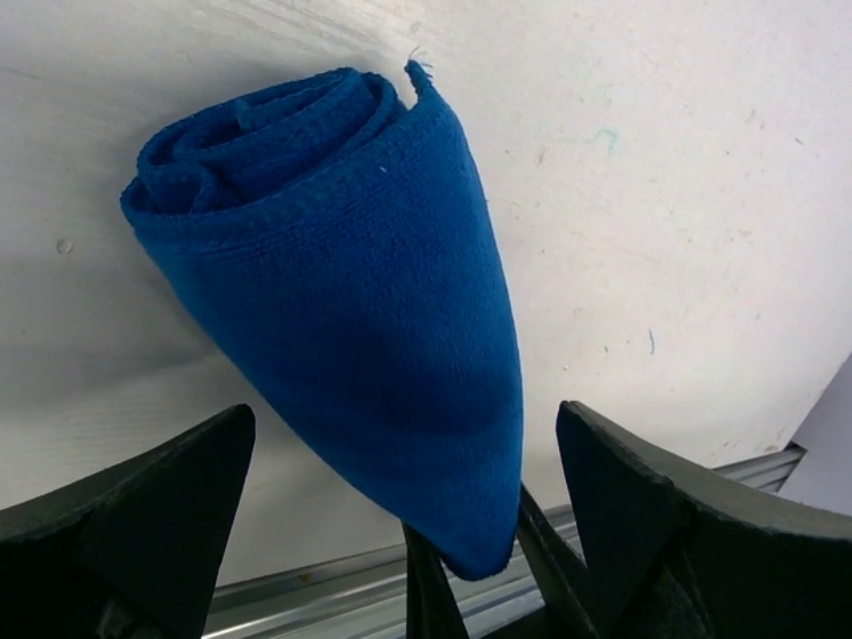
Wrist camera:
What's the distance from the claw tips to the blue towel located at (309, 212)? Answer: 7.0cm.
